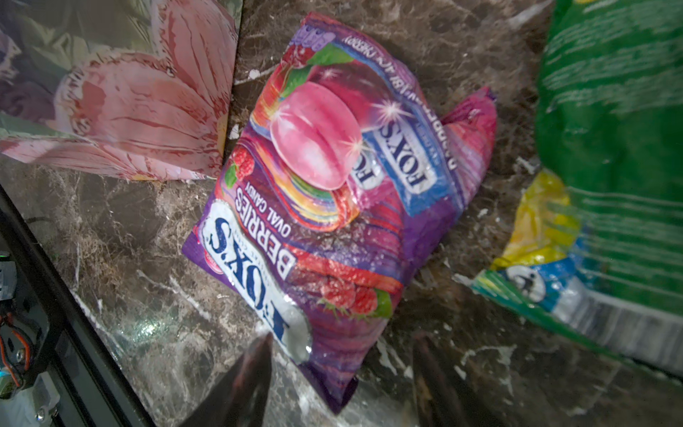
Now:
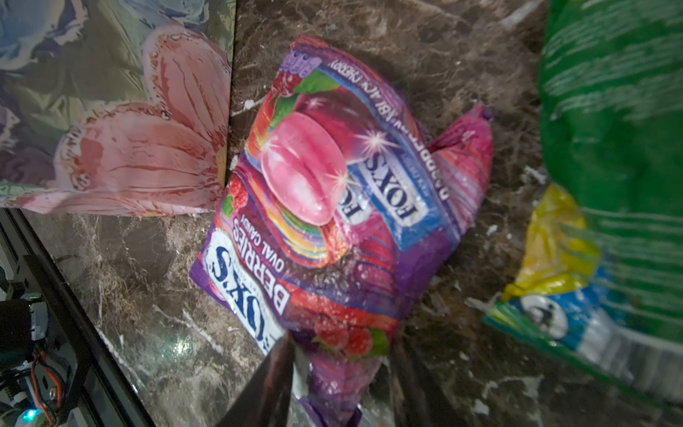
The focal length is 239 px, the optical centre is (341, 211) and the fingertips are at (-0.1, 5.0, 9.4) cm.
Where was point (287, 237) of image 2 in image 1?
[295, 202]
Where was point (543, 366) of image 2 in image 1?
[517, 337]
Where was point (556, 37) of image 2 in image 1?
[558, 37]
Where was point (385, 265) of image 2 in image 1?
[393, 228]
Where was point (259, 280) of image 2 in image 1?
[262, 248]
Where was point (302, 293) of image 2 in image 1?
[309, 257]
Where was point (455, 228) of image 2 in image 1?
[460, 198]
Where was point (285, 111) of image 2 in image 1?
[297, 82]
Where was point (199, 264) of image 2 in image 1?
[194, 237]
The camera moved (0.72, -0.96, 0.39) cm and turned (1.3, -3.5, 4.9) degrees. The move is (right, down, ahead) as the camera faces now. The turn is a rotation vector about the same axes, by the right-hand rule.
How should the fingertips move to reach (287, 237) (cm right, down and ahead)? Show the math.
Match in image 1: (295, 202)
Lens distortion: small, but non-square pixels can throw off triangulation
Estimated depth ≈ 9.0 cm
Right of the camera = (x - centre x) · depth / focal length = (287 - 341) · 9.0 / 239 = -2.0 cm
Down from the camera = (y - centre y) · depth / focal length = (237 - 211) · 9.0 / 239 = 1.0 cm
Offset = (right, down, depth) - fingertips = (-2.0, 1.0, 9.0) - (-0.1, 5.0, 9.4) = (-1.9, -4.0, -0.4) cm
Is that point where the fingertips would close? no
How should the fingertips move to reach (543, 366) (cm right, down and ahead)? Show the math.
Match in image 1: (517, 337)
Lens distortion: small
Without the rotation = (517, 337) rotated by (-1.3, 3.5, -4.9) degrees = (554, 333)
Parallax in y = 333 - 366 = -33 px
Pixels from centre = 333 - 211 = 122 px
Depth = (focal length · move down - pixels from centre · move ahead) / parallax = (239 · (-0.96) - 122 · 0.39) / (-33) = (-229.44 - 47.58) / (-33) = -277.02 / (-33) = 8.4 cm
Right of the camera ≈ 7.1 cm
Down from the camera ≈ 5.1 cm
Offset = (right, down, depth) - fingertips = (7.1, 5.1, 8.4) - (-0.1, 5.0, 9.4) = (7.2, 0.1, -1.0) cm
Is that point where the fingertips would close? no
